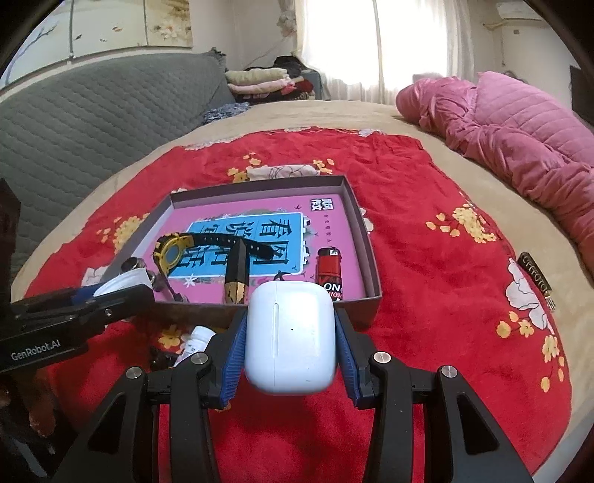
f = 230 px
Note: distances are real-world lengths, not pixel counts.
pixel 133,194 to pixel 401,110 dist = 110.4cm
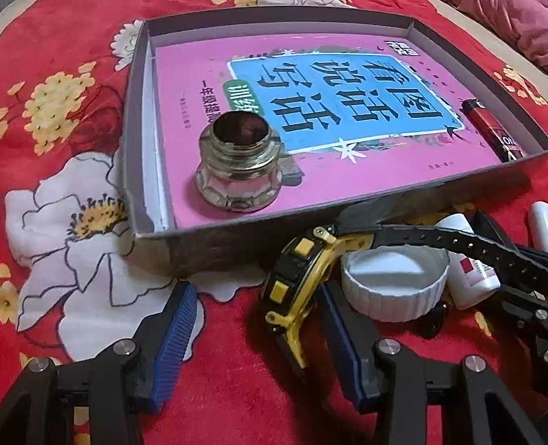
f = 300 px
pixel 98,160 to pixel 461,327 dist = 20.9cm
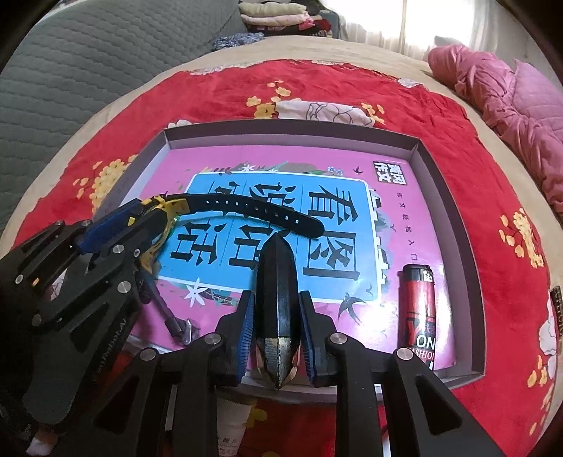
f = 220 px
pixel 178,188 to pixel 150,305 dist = 11.5cm
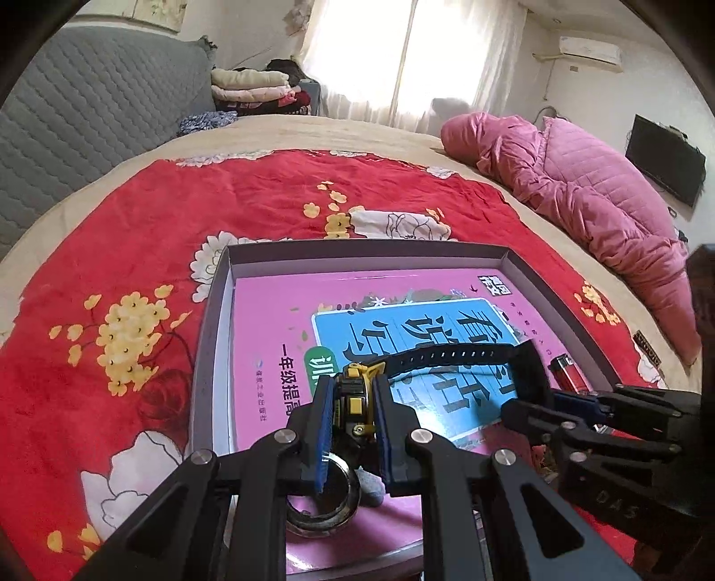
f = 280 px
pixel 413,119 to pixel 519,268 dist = 270.5cm
